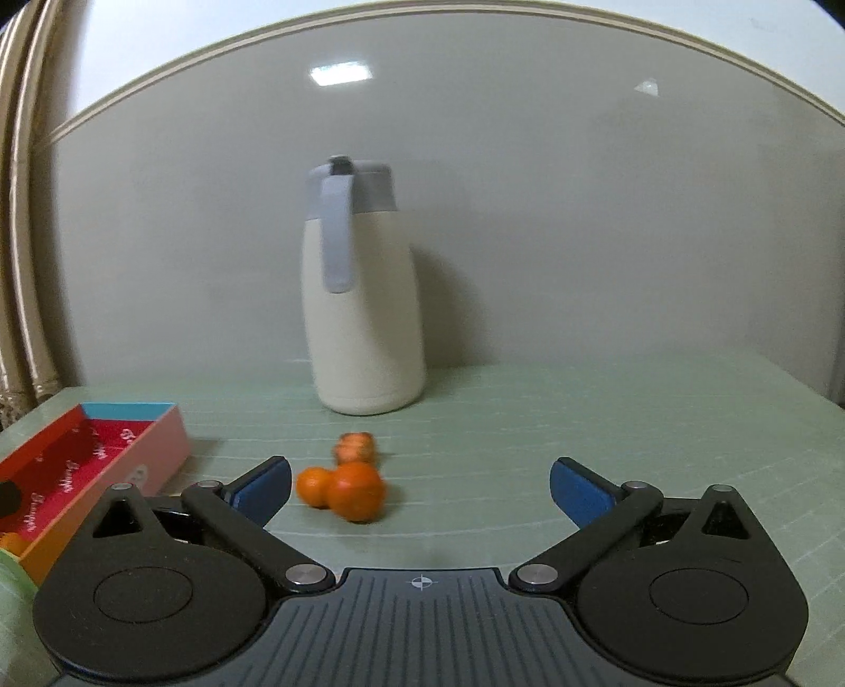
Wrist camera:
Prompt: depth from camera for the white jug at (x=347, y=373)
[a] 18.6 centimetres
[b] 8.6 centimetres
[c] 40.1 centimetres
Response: c

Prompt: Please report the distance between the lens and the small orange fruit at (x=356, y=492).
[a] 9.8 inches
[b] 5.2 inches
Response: a

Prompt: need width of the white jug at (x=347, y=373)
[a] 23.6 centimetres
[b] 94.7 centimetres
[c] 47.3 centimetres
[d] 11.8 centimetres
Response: d

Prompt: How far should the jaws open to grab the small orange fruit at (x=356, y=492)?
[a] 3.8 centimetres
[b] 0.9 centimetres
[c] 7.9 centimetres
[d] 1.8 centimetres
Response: a

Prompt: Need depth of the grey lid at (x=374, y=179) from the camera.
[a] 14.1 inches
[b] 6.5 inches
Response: a

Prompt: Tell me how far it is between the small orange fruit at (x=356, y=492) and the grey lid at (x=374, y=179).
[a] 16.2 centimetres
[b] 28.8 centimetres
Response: b

